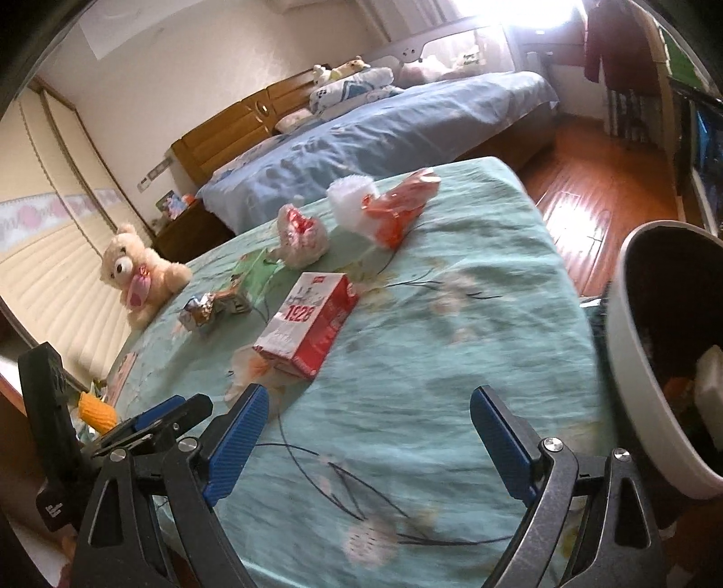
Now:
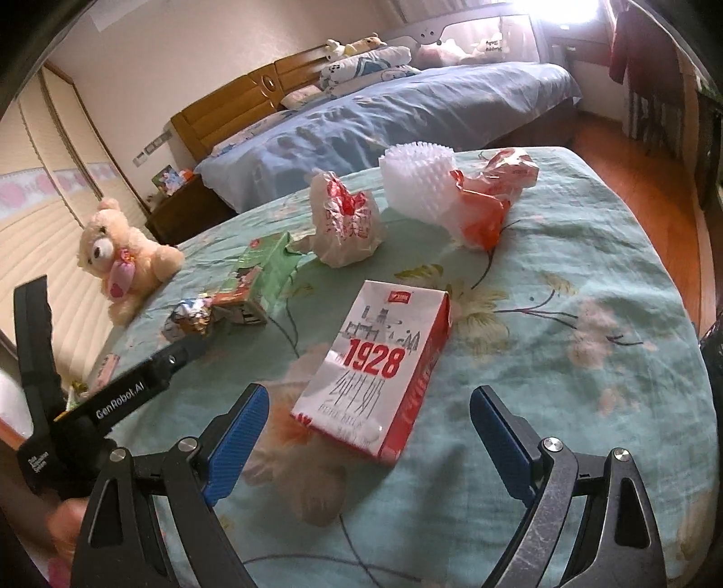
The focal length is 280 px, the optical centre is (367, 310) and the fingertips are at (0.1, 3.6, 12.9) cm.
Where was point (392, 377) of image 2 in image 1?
[305, 321]
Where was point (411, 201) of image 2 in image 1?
[347, 219]
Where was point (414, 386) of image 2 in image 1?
[322, 329]
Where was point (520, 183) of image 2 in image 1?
[421, 196]
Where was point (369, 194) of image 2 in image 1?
[320, 217]
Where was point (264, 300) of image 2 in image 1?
[249, 295]
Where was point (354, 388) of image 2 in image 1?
[287, 329]
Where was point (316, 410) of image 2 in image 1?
[266, 342]
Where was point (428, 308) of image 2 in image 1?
[332, 283]
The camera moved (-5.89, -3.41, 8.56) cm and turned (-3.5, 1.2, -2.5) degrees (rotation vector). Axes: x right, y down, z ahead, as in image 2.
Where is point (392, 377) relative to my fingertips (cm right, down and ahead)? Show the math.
In image 1: (305, 321)
Lens distortion: small
Without the rotation = (305, 321) rotated by (3.5, -1.2, 2.5) degrees = (299, 301)
Parallax in x = 299 - 392 = -93 px
Pixels from centre = 299 - 367 = -68 px
Depth = (focal length × move right - pixels from centre × move ahead) / parallax = (280 × (-5.89) - (-68) × 8.56) / (-93) = (-1649.2 - (-582.08)) / (-93) = -1067.12 / (-93) = 11.5 cm
Right of the camera = (x - centre x) × depth / focal length = (392 - 367) × 11.5 / 280 = 1.0 cm
Down from the camera = (y - centre y) × depth / focal length = (377 - 310) × 11.5 / 280 = 2.8 cm
Offset = (right, down, depth) - fingertips = (1.0, 2.8, 11.5) - (0.1, 3.6, 12.9) = (0.9, -0.8, -1.4) cm
Between the fingers? maybe
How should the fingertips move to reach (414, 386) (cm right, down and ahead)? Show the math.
In image 1: (322, 329)
Lens distortion: small
Without the rotation = (322, 329) rotated by (3.5, -1.2, 2.5) degrees = (316, 310)
Parallax in x = 316 - 414 = -98 px
Pixels from centre = 316 - 367 = -51 px
Depth = (focal length × move right - pixels from centre × move ahead) / parallax = (280 × (-5.89) - (-51) × 8.56) / (-98) = (-1649.2 - (-436.56)) / (-98) = -1212.64 / (-98) = 12.4 cm
Right of the camera ≈ 2.1 cm
Down from the camera ≈ 3.5 cm
Offset = (right, down, depth) - fingertips = (2.1, 3.5, 12.4) - (0.1, 3.6, 12.9) = (2.0, -0.1, -0.5) cm
Between the fingers? maybe
